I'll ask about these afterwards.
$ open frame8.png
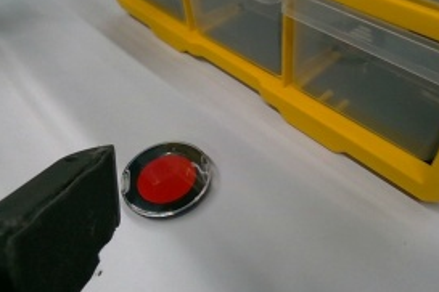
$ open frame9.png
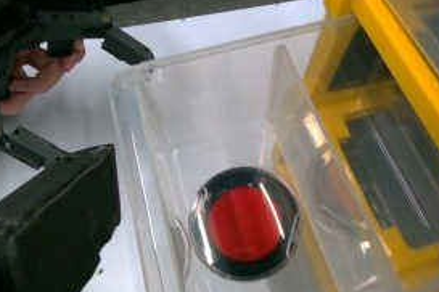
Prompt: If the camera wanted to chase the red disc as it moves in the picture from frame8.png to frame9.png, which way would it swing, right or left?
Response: right

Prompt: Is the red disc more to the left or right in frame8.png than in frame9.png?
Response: left

